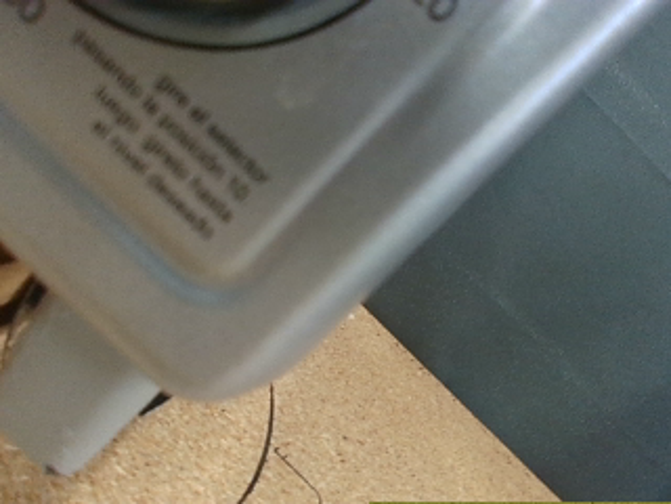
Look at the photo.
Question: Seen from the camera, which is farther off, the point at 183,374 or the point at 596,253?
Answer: The point at 596,253

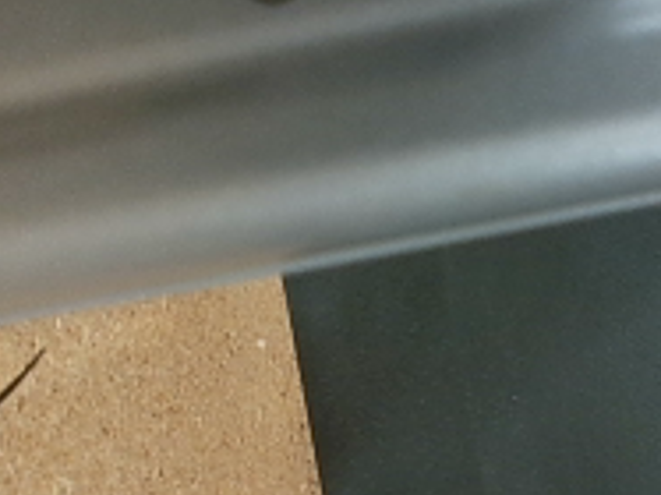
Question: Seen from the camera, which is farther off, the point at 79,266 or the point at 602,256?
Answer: The point at 602,256

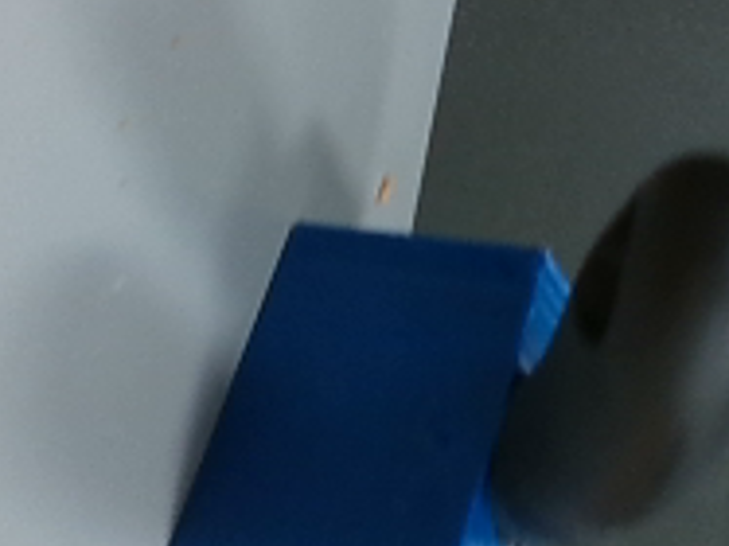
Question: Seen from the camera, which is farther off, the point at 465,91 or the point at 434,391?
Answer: The point at 465,91

